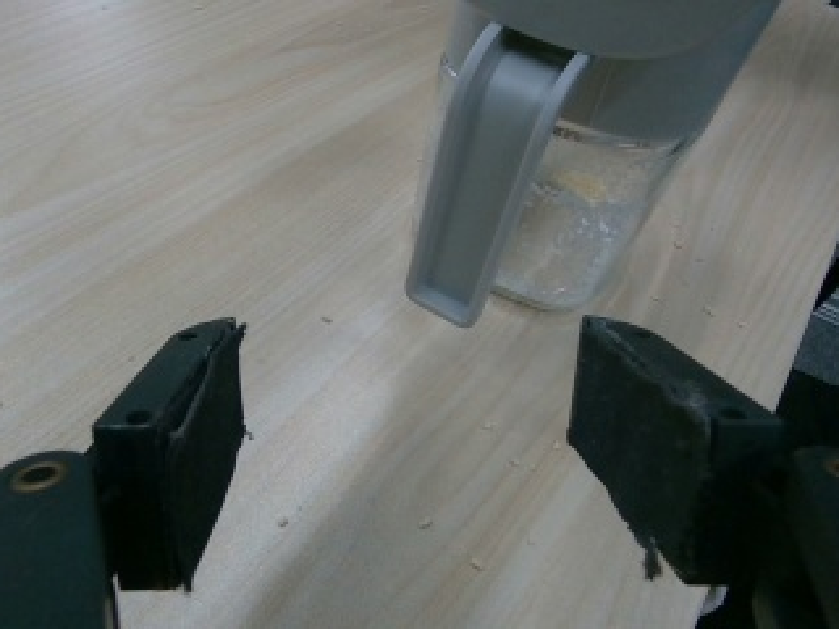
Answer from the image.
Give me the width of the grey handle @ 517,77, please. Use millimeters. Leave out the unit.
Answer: 21
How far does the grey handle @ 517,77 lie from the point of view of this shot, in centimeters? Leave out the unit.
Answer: 12
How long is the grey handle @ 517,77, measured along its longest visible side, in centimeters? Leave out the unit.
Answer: 7
